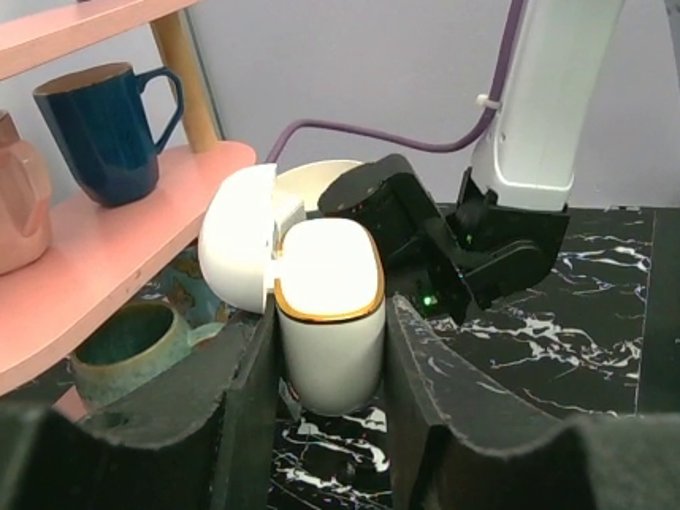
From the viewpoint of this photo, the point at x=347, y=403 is 125 mm away.
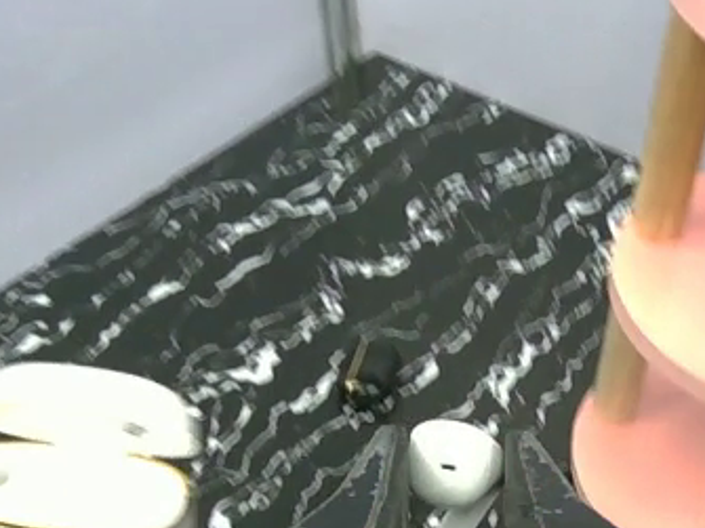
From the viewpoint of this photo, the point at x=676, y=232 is 429 mm away.
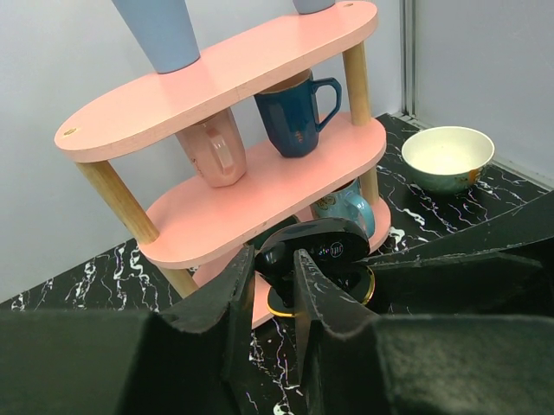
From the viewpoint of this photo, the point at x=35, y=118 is 578 mm away.
